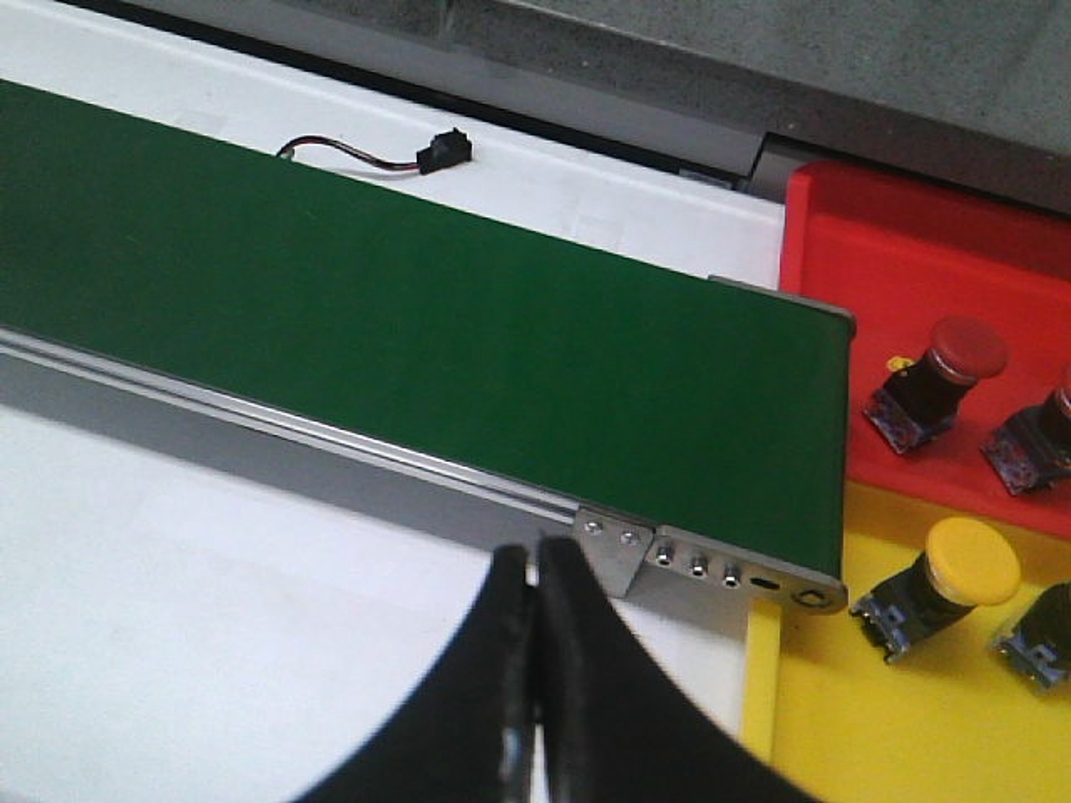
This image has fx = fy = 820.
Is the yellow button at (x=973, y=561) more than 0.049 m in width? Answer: No
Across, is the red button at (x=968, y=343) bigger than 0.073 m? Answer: No
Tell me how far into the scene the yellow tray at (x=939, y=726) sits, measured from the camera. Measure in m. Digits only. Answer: 0.371
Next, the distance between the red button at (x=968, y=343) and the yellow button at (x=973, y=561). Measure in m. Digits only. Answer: 0.123
